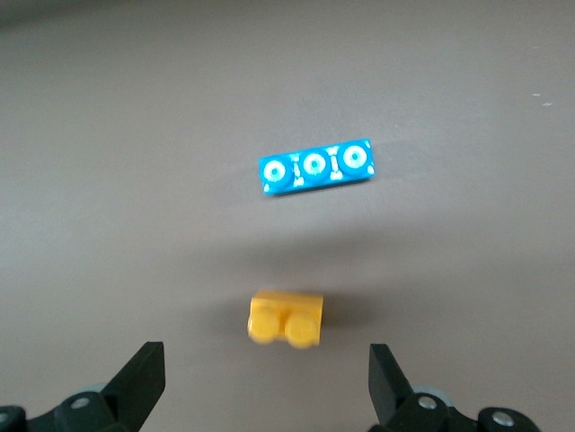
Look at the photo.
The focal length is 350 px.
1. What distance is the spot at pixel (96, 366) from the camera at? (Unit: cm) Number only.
36.3
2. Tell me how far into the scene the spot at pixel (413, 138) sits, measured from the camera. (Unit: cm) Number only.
31.3
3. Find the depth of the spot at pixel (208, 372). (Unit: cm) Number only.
34.9
